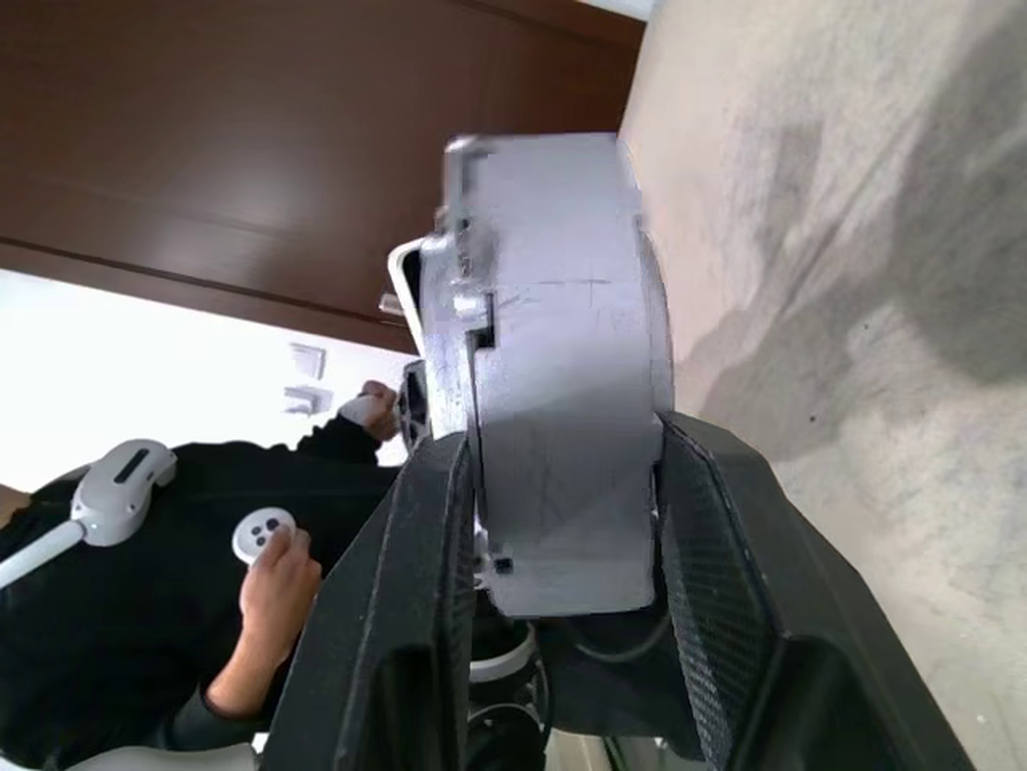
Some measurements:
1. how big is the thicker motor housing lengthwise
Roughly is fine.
The estimated length of the thicker motor housing is 82 millimeters.
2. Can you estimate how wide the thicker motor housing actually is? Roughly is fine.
The thicker motor housing has a width of 38 millimeters.
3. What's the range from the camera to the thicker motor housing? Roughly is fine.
The estimated depth of the thicker motor housing from the camera is 92 millimeters.
